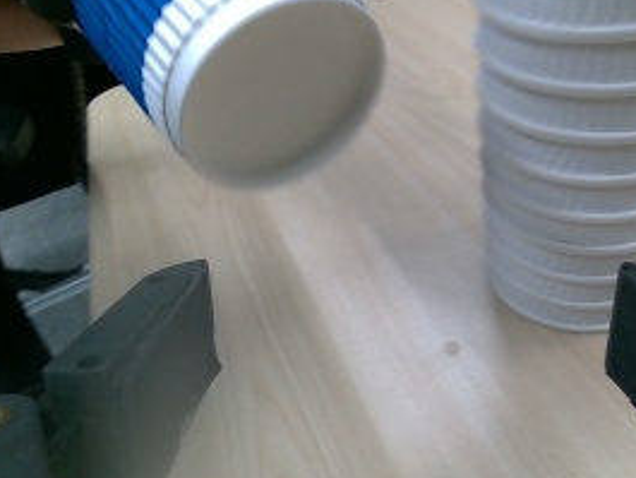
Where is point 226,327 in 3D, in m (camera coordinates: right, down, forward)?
(-0.042, 0.042, 0.250)

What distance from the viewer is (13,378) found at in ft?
1.527

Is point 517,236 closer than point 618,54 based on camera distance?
No

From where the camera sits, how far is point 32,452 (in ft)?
0.188

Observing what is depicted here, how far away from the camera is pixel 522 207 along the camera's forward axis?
17.4 cm

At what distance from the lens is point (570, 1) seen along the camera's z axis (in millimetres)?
120

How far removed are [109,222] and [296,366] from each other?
0.182 meters

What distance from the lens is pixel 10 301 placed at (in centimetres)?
44.0

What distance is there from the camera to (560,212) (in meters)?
0.163

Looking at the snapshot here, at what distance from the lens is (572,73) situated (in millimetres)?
132

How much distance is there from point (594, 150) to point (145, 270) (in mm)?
237

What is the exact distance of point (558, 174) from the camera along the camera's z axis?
0.504ft

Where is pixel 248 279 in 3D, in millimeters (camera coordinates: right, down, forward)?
(-35, 21, 271)

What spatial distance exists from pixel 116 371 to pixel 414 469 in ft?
0.465

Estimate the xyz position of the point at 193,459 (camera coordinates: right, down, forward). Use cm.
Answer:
(-4.8, 8.6, 20.5)

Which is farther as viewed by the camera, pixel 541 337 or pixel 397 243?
pixel 397 243

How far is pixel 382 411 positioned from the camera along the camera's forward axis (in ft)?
0.647

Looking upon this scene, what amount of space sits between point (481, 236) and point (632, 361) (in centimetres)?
16.5

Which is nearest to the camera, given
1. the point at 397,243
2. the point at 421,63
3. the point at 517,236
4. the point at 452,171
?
the point at 517,236

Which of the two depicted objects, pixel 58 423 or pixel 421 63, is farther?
pixel 421 63

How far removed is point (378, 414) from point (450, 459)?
0.032 metres

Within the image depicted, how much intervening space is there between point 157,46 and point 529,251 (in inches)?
5.44

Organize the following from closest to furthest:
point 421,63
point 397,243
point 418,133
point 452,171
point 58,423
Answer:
point 58,423 → point 397,243 → point 452,171 → point 418,133 → point 421,63
